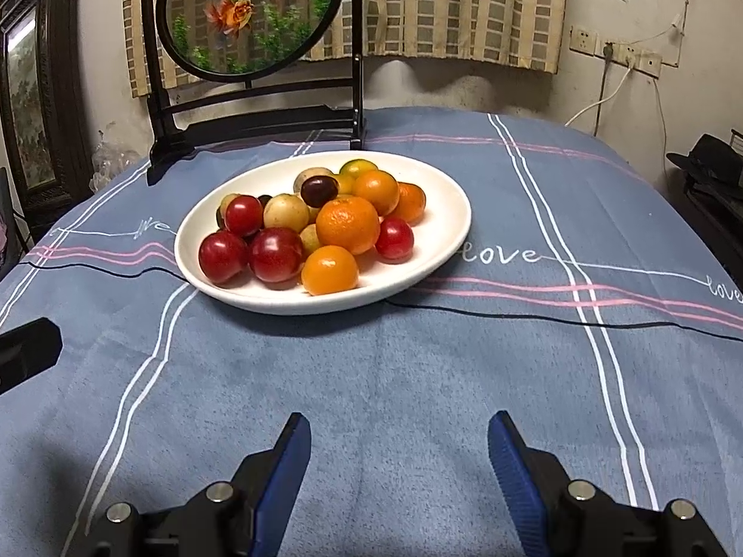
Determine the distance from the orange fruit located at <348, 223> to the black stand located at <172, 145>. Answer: 49 cm
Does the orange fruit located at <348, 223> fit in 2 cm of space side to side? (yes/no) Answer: no
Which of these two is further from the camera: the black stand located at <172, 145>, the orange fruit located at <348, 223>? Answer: the black stand
